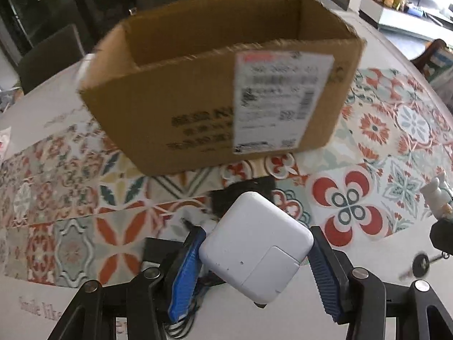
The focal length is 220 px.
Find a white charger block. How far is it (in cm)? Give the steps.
Position in the image: (256, 251)
Edge pixels: (229, 284), (283, 210)
Apparent span = sqrt((283 - 229)^2 + (284 - 210)^2) = 92 px
Physical span ≈ 4.3 cm
Distance = focal length * physical span / apparent span = 220 * 4.3 / 92 = 10.3 cm
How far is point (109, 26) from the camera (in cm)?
101.0
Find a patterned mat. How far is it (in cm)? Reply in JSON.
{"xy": [384, 153], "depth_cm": 27.1}
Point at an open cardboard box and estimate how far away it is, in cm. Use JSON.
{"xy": [222, 85], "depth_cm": 15.4}
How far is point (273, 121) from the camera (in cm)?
20.5
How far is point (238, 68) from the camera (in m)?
0.143
